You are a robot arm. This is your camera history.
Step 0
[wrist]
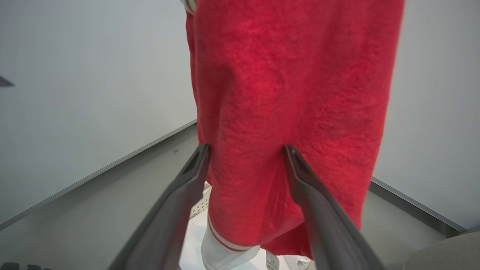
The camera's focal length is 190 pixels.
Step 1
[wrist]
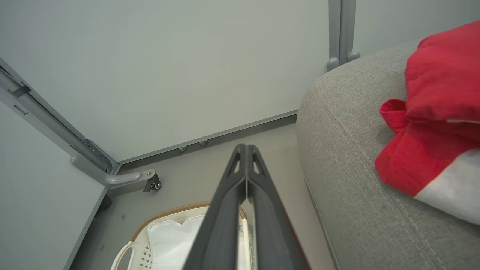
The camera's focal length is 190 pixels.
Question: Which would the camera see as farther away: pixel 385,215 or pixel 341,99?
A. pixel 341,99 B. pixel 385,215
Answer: A

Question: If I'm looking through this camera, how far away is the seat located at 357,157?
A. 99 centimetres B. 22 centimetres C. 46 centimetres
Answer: B

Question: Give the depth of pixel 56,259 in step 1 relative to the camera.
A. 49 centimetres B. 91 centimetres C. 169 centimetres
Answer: A

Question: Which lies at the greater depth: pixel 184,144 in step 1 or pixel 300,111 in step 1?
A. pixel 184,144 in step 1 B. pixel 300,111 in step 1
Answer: A

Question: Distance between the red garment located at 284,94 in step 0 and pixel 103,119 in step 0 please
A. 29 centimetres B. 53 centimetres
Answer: B

